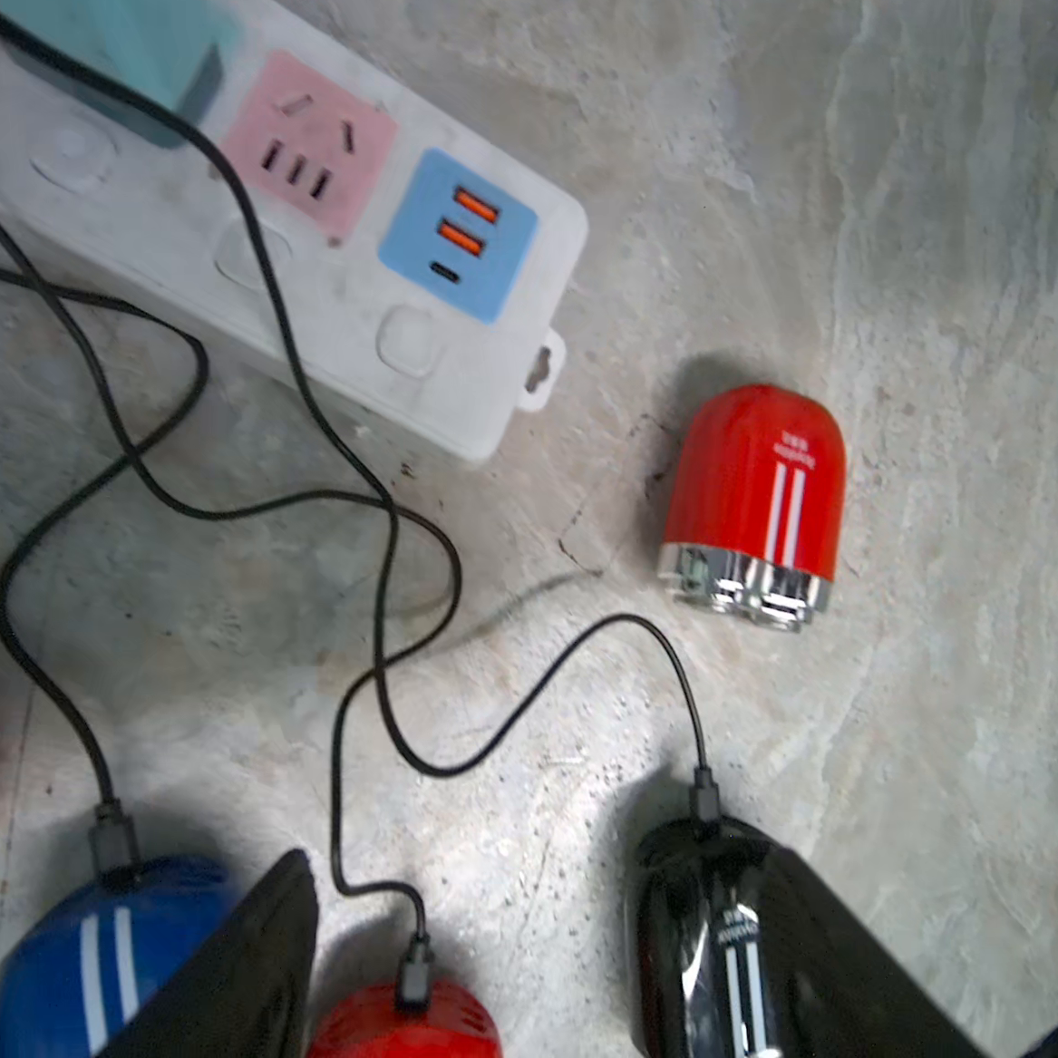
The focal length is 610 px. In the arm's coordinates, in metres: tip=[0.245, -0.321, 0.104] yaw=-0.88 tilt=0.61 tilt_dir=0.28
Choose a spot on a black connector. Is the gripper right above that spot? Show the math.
Black connector: at (418, 961)
Going straight down, the gripper lands at: (456, 726)
Gap right in the image ~ -0.012 m
Gap up in the image ~ -0.052 m
Image right, in the arm's axes = (cos(yaw), sin(yaw)) = (cos(-0.88), sin(-0.88)) = (0.637, -0.771)
Image up, in the arm's axes = (-sin(yaw), cos(yaw)) = (0.771, 0.637)
Move = gap right * image right + gap up * image up = -0.012 * (0.637, -0.771) + (-0.052) * (0.771, 0.637) = (-0.048, -0.024) m
Target = tip + move = (0.245, -0.321) + (-0.048, -0.024) = (0.197, -0.345) m
Length of the move = sqrt((-0.048)**2 + (-0.024)**2) = 0.054 m
Lined up (within 0.02 m)? 0.054 >= 0.02, so no
